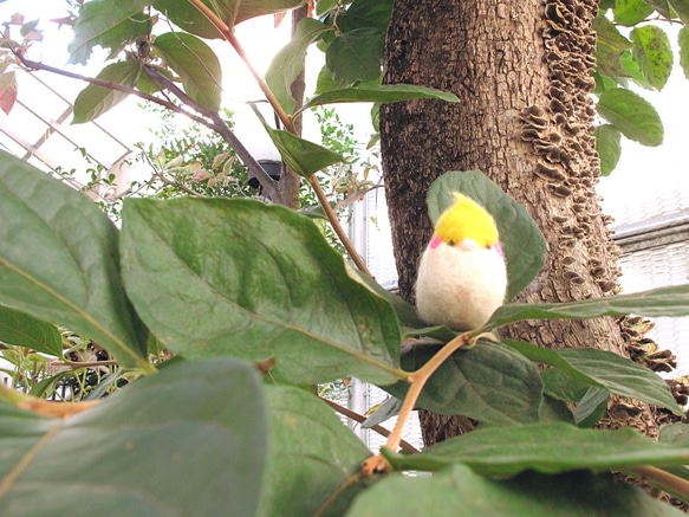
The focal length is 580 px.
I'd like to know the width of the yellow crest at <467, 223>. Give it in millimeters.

26 millimeters

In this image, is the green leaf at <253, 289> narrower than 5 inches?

yes

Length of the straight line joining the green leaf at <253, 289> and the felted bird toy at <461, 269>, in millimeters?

97 millimeters

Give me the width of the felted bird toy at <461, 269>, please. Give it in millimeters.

39 millimeters

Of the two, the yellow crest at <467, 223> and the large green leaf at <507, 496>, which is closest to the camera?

the large green leaf

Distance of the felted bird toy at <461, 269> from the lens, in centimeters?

26.0 centimeters

